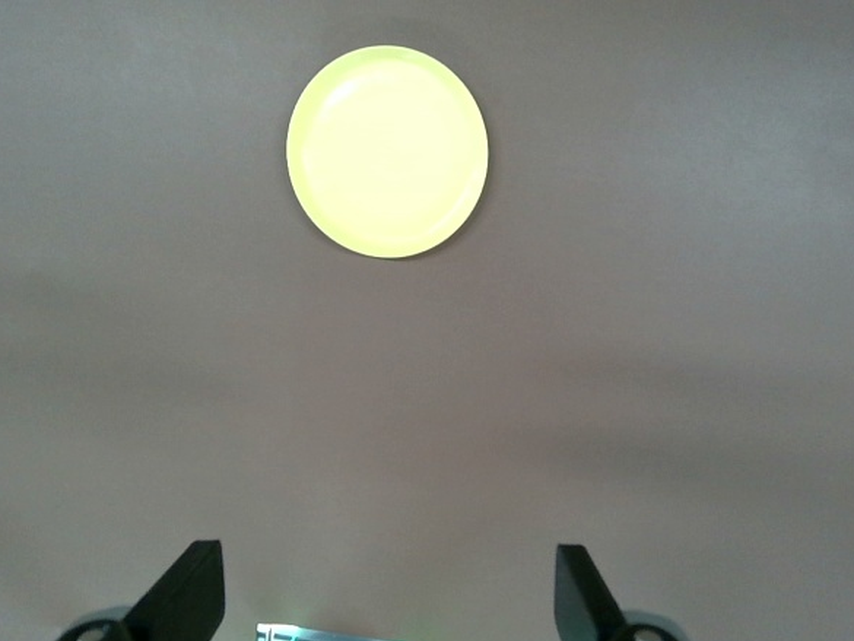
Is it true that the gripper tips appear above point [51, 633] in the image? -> Yes
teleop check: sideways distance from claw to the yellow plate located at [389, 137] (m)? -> Left: 0.027 meters
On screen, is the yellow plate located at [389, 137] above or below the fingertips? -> Above
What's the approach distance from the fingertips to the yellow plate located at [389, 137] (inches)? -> 15.4 inches
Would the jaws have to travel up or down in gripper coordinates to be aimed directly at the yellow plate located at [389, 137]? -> Up
